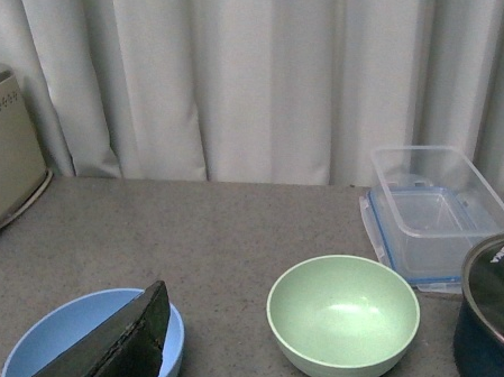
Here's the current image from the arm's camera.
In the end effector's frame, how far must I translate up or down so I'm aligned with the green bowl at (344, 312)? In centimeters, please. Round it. down by 26
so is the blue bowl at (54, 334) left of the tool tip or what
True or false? true
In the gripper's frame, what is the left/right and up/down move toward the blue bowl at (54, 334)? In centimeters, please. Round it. left by 23, down by 23
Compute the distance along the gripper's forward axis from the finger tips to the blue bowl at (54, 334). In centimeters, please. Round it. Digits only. 20
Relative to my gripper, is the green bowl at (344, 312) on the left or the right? right
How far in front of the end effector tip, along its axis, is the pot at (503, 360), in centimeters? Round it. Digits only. 15
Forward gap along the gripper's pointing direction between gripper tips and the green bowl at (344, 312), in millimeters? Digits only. 255
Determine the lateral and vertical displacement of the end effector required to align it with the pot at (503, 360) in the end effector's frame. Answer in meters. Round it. right by 0.14, down by 0.21
